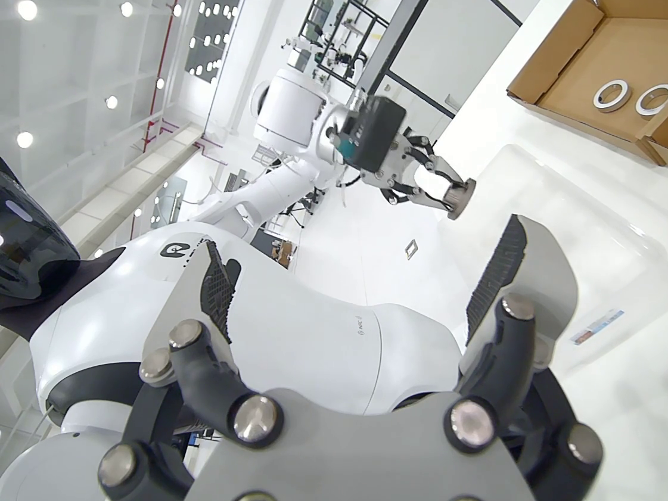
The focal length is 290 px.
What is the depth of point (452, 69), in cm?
95.5
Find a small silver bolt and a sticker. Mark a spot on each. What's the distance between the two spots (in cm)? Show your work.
Small silver bolt: at (117, 464), depth ≈ 5.7 cm
Sticker: at (602, 322), depth ≈ 33.2 cm
Gap across the image ≈ 35.1 cm
Depth gap = 33.2 − 5.7 = 27.5 cm
Straight-line distance = √(gap across the image² + depth gap²) = √(35.1² + 27.5²) = 44.6 cm
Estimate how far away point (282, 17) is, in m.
4.394
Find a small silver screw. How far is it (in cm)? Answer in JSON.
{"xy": [258, 412], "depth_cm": 5.5}
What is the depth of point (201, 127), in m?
5.435
